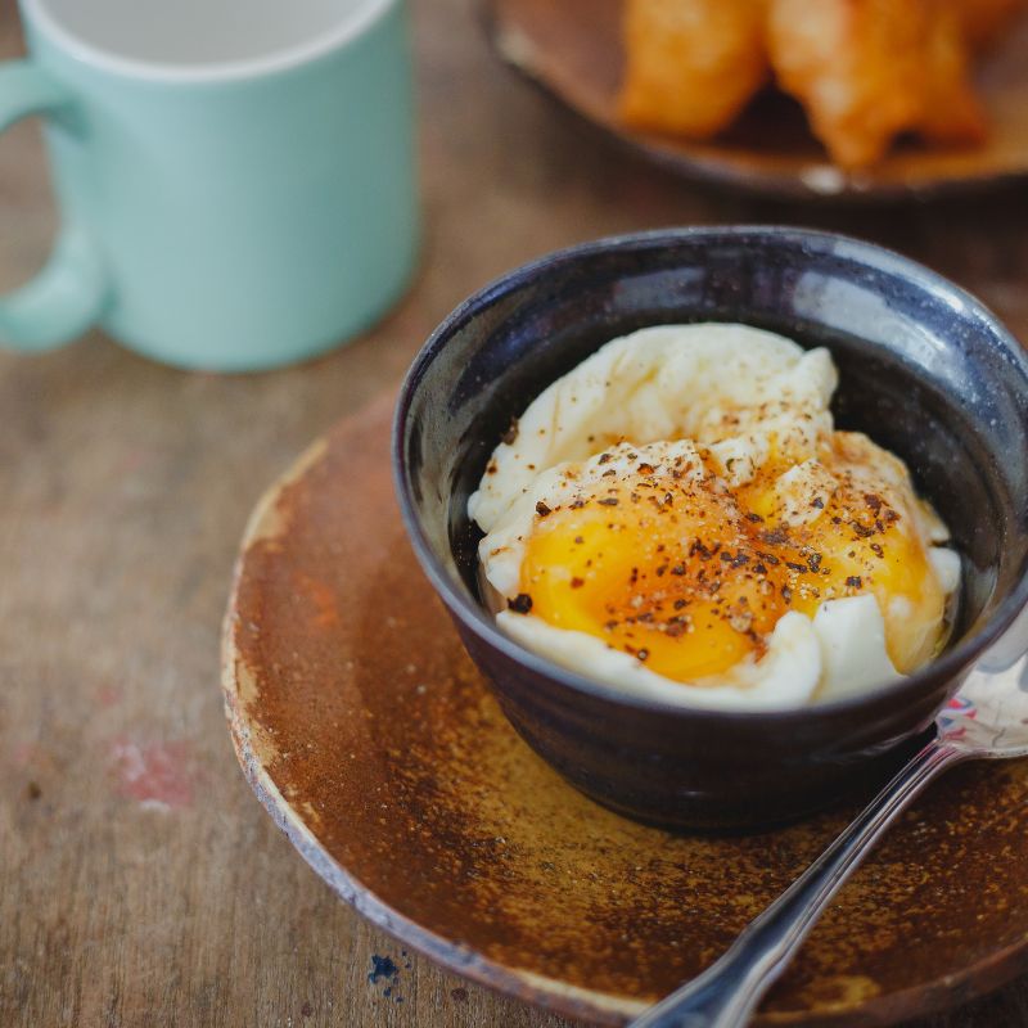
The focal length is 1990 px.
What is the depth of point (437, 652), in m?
0.361
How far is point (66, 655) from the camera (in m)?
0.403
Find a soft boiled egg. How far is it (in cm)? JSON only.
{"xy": [712, 526], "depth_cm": 33.4}
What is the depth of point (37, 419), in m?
0.461
